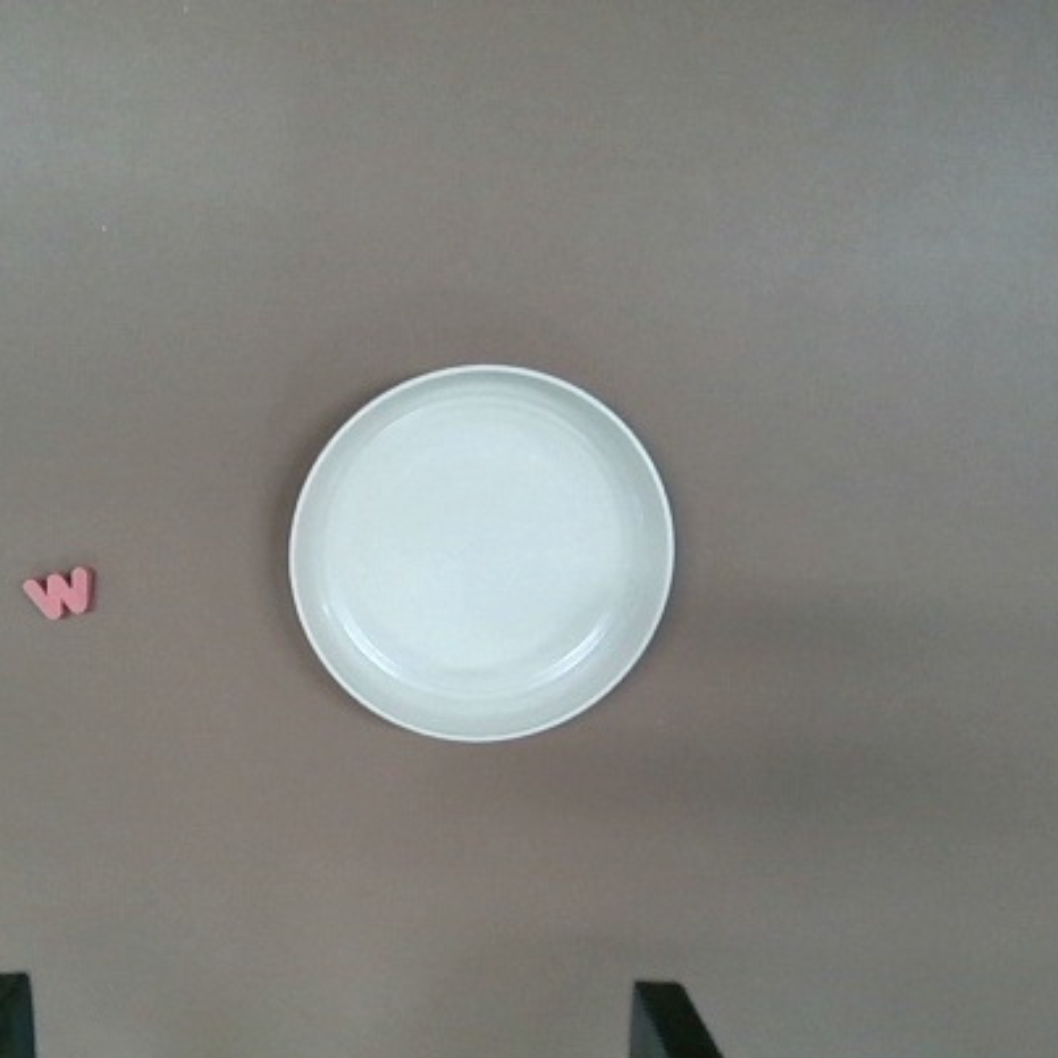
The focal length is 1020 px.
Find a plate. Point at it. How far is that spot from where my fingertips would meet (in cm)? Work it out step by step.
Where the fingertips would meet: pixel (341, 1004), depth ≈ 16.4 cm
Plate: pixel (481, 531), depth ≈ 53.8 cm
Ahead = object depth − fingertip depth = 53.8 − 16.4 = 37.4 cm
Right of the fingertips ≈ 5.0 cm
Down from the fingertips ≈ -11.4 cm
Distance = √(ahead² + right² + down²) = √(37.4² + 5.0² + (-11.4)²) = 39.4 cm
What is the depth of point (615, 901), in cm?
60.6
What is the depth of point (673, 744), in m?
0.577
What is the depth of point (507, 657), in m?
0.558
